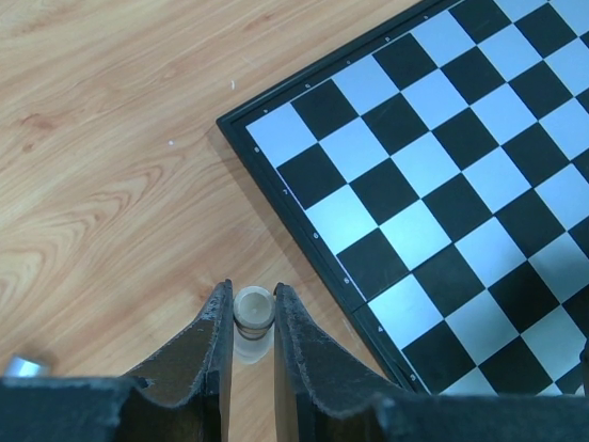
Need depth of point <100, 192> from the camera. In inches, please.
12.5 in
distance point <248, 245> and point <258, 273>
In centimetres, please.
2.1 cm
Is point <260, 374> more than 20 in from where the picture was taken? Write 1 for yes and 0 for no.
0
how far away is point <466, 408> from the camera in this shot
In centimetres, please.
3.4 cm
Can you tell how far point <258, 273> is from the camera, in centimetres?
31.7 cm
